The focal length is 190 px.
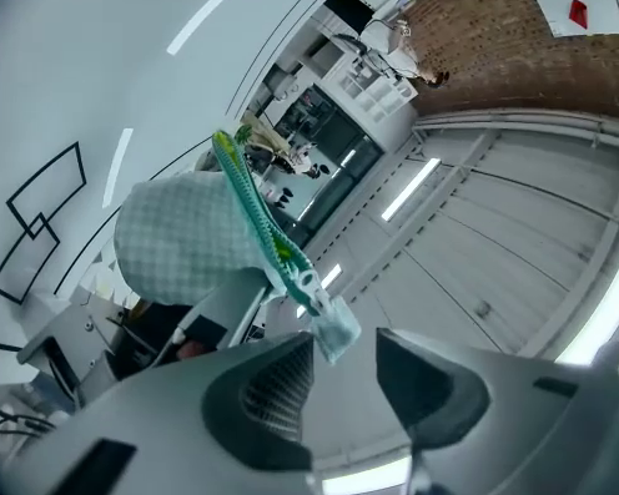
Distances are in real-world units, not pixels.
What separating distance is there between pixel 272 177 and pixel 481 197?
3.769 metres

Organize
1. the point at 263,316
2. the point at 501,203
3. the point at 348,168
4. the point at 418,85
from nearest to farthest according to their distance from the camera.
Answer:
the point at 501,203 → the point at 418,85 → the point at 348,168 → the point at 263,316

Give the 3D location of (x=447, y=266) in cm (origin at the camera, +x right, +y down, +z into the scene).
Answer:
(149.5, 22.0, 172.1)

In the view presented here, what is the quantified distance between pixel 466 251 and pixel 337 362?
2.171 metres

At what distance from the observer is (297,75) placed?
2.711 meters

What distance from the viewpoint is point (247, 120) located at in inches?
95.29

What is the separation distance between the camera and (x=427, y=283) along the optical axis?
184.7cm

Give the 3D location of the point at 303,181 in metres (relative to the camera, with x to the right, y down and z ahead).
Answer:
(-0.148, -1.462, 4.062)

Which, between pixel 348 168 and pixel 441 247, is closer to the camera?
pixel 441 247

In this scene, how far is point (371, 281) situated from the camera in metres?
2.643

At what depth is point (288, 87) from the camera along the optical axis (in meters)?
2.070

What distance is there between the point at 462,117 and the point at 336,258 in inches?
134.42

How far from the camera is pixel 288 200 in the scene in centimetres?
424.8

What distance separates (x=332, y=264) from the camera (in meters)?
3.841

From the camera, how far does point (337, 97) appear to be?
2870 mm

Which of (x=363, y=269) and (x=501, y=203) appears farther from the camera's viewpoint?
(x=363, y=269)

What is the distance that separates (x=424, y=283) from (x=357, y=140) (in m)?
3.279

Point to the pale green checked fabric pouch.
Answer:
(181, 241)
